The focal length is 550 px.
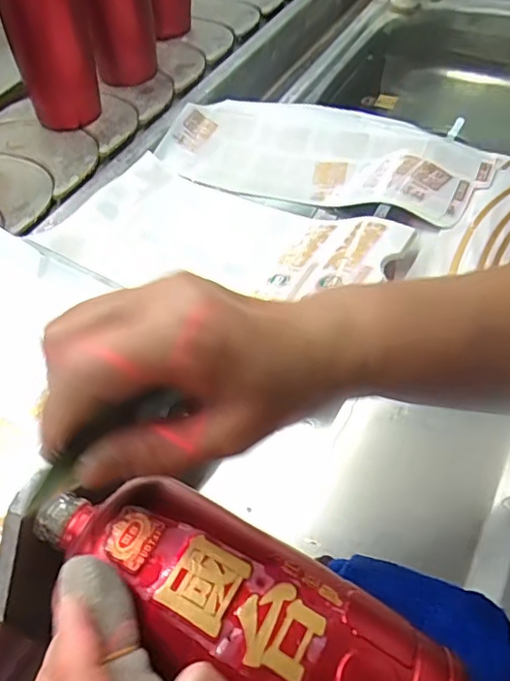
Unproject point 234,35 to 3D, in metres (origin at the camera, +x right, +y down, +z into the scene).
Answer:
(-0.031, -0.421, 0.837)

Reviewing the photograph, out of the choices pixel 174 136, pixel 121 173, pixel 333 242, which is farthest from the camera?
pixel 174 136

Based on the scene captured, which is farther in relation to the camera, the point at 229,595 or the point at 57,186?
the point at 57,186

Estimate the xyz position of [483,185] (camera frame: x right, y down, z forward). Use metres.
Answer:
(0.221, -0.146, 0.569)

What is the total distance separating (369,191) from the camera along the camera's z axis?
57.0 cm

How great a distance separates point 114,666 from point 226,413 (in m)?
0.094

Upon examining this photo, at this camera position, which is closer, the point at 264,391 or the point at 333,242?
the point at 264,391

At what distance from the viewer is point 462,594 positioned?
0.897 feet

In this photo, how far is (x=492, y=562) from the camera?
0.330m

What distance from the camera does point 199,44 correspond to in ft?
2.785

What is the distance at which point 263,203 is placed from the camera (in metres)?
0.588

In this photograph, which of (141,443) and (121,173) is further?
(121,173)

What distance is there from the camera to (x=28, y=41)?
624mm

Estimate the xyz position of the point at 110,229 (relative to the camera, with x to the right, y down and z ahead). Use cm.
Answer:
(-14.2, -10.6, 55.5)

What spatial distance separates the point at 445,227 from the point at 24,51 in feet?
1.584

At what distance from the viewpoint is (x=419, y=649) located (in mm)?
217

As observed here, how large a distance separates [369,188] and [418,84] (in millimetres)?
428

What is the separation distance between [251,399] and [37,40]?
0.590m

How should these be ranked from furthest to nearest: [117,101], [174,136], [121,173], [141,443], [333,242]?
[117,101] → [174,136] → [121,173] → [333,242] → [141,443]

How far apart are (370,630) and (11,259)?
1.302 ft

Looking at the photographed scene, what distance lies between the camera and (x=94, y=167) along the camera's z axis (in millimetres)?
619

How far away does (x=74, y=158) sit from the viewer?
63.1 centimetres

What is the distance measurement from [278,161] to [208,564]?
507 millimetres
